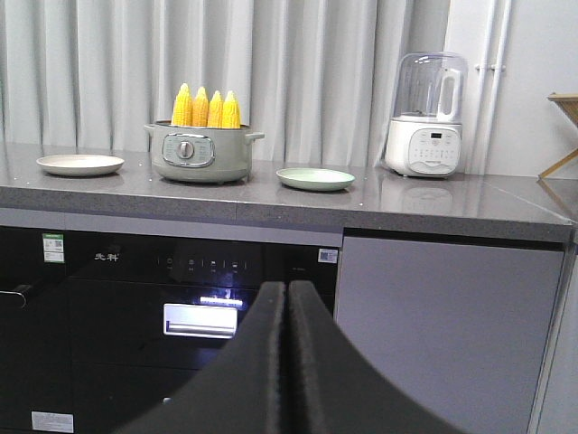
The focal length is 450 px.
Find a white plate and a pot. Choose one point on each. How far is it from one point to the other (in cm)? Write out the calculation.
White plate: pixel (341, 180), depth: about 107.4 cm
Pot: pixel (193, 154), depth: about 101.4 cm
Difference in the image plane: about 34.3 cm
Depth difference = 107.4 - 101.4 = 6.0 cm
Straight-line distance = sqrt(difference in the image plane^2 + depth difference^2) = sqrt(34.3^2 + 6.0^2) = 34.8 cm
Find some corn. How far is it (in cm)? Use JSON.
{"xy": [181, 117], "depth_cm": 114.0}
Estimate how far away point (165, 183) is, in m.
1.070
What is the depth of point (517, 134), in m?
1.510
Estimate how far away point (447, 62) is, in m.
1.311
